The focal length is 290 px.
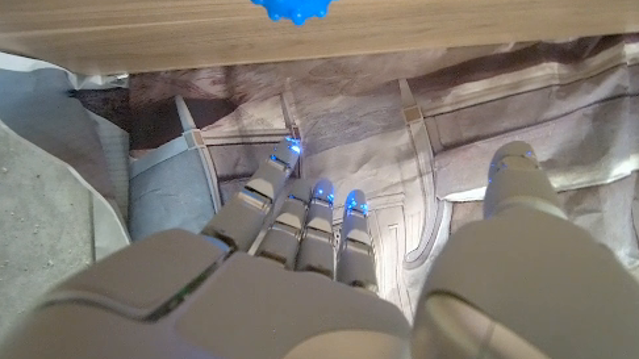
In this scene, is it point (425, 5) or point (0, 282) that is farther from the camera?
point (0, 282)

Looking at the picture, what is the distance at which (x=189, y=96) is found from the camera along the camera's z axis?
0.509 meters

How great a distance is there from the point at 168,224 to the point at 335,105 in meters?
0.321

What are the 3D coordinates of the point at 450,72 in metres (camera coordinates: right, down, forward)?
(0.205, -0.152, 0.453)

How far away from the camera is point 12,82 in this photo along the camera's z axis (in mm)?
407

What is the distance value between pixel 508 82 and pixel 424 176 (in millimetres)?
187

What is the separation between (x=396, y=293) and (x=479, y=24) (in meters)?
0.408

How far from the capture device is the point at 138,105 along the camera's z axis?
20.22 inches

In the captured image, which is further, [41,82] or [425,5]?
[41,82]

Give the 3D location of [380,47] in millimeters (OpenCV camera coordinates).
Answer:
(93, -179, 446)

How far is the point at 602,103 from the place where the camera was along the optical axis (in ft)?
1.461

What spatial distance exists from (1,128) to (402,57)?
0.532m

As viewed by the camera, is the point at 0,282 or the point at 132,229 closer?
the point at 0,282

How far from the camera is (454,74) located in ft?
1.481

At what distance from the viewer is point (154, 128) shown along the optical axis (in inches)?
19.83

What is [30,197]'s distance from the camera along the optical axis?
42.6 centimetres

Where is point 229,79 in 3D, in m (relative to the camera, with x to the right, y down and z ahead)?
(-0.145, -0.150, 0.512)

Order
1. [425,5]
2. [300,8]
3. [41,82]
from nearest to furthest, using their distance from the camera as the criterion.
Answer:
[300,8], [425,5], [41,82]

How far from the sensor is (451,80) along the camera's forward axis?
0.449 metres

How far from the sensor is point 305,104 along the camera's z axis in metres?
0.472

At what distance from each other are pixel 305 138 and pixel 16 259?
0.399 m

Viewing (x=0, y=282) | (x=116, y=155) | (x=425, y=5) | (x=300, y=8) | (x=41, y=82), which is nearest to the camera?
(x=300, y=8)

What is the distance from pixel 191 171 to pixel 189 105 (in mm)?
98
